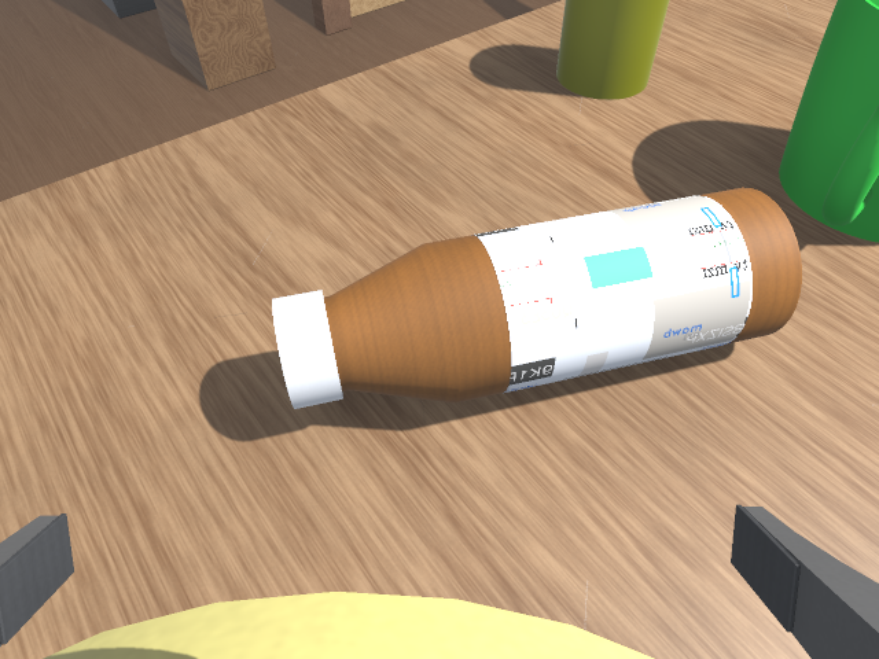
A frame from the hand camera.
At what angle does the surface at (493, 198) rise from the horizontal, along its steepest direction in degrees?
0
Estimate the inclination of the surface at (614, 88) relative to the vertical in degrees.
1
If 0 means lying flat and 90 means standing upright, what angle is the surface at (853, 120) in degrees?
85
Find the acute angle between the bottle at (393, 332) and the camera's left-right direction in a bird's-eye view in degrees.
14
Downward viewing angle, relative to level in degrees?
49
